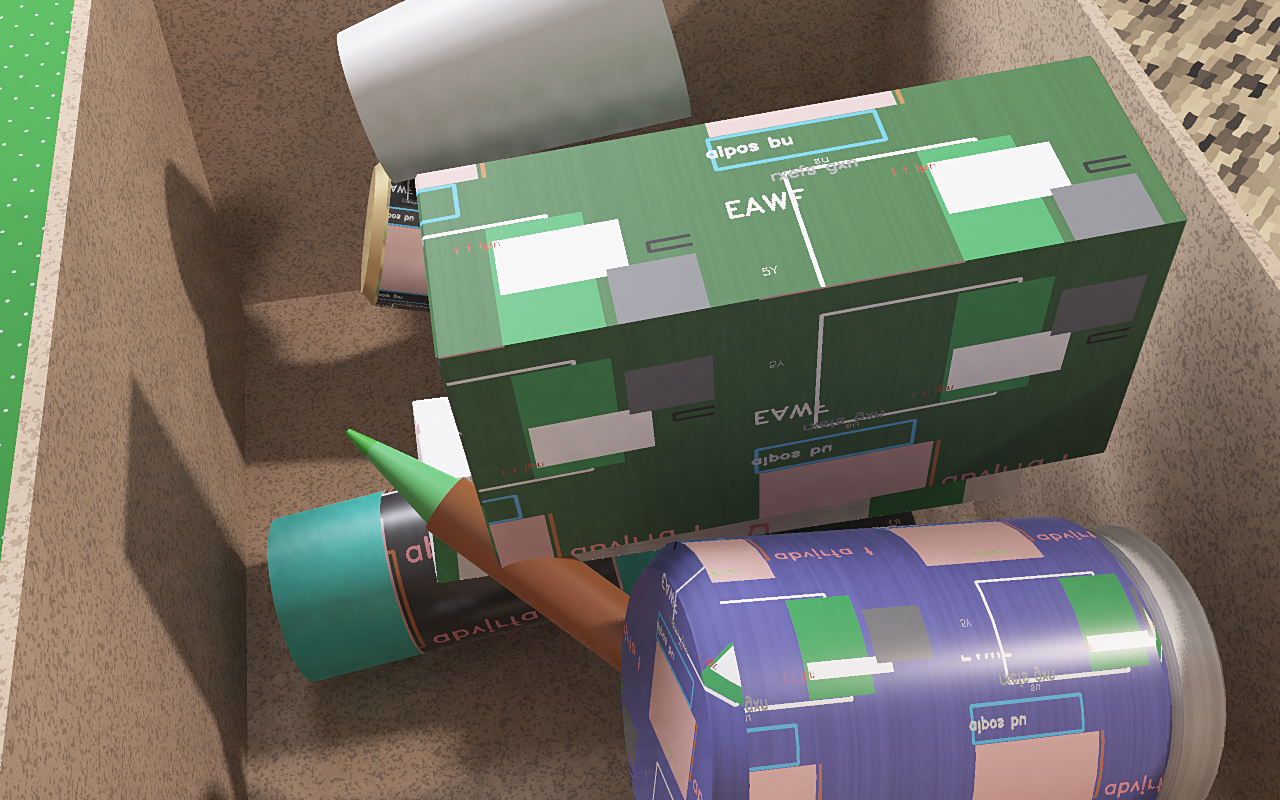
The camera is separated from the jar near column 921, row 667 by 30 centimeters.
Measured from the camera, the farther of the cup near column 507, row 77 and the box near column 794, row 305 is the cup.
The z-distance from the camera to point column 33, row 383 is 31 centimeters.
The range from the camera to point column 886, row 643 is 30 centimeters.
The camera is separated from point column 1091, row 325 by 34 centimeters.
